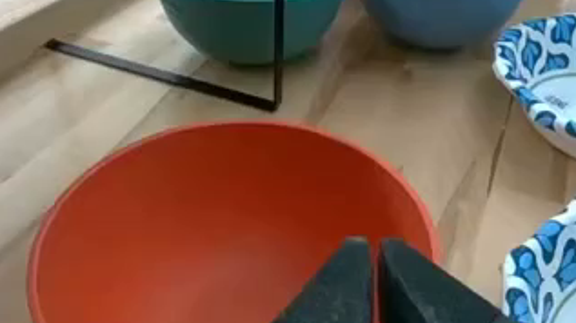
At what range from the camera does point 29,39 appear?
0.657 feet

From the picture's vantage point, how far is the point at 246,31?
1.324 feet

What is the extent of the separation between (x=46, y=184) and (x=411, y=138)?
23.2 cm

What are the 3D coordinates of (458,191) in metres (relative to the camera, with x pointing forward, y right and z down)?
(0.357, 0.105, 0.018)

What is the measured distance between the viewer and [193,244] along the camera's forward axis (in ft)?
0.948

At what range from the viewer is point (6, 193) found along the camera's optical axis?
348 mm

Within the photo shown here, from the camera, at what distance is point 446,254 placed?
0.317 meters

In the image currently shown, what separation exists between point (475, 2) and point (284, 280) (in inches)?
10.29

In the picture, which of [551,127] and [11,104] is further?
[11,104]

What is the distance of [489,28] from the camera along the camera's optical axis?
455 mm

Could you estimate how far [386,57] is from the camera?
482 millimetres

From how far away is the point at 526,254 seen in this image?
0.262 metres

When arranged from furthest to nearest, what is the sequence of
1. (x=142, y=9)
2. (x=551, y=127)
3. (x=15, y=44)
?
(x=142, y=9) > (x=551, y=127) > (x=15, y=44)

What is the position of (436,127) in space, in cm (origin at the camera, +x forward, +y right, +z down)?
(40.7, 10.4, -2.4)

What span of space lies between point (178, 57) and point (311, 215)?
235 millimetres

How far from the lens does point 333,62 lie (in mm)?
472

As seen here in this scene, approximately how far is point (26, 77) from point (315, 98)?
213 mm

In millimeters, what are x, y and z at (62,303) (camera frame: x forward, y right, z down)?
(216, -81, 51)

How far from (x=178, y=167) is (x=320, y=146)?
6.7 cm

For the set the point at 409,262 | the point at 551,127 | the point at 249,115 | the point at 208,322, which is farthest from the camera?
the point at 249,115

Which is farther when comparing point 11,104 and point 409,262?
point 11,104

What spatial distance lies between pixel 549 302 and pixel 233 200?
0.160 metres

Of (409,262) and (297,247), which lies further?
(297,247)
